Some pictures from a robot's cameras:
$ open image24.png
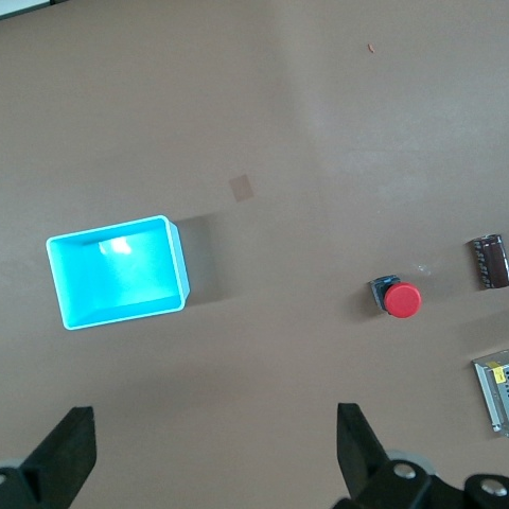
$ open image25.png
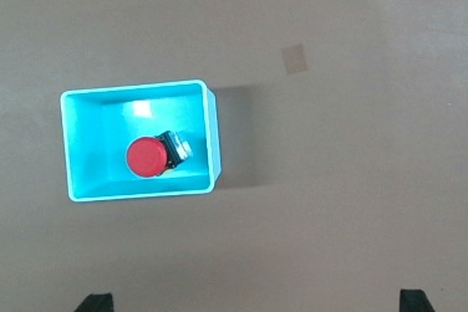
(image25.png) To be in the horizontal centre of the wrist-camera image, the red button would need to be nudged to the right.
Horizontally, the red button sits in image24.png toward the right.
